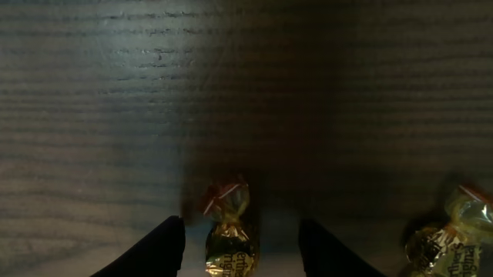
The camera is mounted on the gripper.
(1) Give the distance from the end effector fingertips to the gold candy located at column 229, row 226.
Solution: Around 12 mm.
